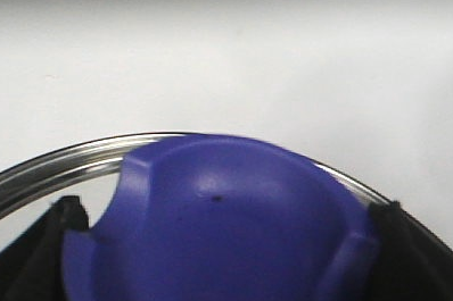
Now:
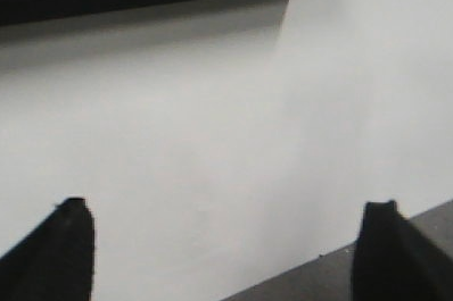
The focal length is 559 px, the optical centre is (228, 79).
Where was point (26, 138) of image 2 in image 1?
[412, 52]
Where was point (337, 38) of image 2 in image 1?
out of view
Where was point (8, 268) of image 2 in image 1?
on the gripper
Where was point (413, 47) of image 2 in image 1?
out of view
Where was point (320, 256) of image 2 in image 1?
out of view
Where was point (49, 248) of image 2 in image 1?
on the gripper
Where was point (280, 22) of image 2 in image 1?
out of view
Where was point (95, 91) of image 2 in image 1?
out of view
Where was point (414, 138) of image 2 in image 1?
out of view
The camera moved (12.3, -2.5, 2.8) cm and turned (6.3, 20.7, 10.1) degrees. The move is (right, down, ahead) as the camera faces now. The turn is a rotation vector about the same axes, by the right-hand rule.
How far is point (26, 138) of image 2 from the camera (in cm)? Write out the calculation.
In image 1: (412, 52)
Lens distortion: small
With the camera's turn undone = (412, 52) rotated by (-6.3, -20.7, -10.1) degrees = (203, 101)
Disparity in x = 203 - 26 = 177 px
Pixels from centre = 203 - 228 = -25 px
Depth = (focal length * move right - pixels from centre * move ahead) / disparity = (559 * 12.3 - (-25) * 2.8) / 177 = (6875.7 - (-70)) / 177 = 6945.7 / 177 = 39.2 cm
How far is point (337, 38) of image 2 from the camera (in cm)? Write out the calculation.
In image 1: out of view, so can't triangulate
Depth by eye ≈ 52.3 cm
